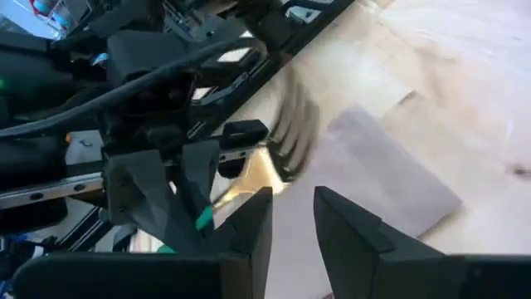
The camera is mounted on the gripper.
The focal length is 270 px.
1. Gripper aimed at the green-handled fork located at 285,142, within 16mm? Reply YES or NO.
NO
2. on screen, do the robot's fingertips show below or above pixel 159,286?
above
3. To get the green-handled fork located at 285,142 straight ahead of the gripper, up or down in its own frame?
down
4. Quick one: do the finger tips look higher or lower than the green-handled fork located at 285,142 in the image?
lower
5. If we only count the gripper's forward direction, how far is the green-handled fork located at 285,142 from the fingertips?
178mm
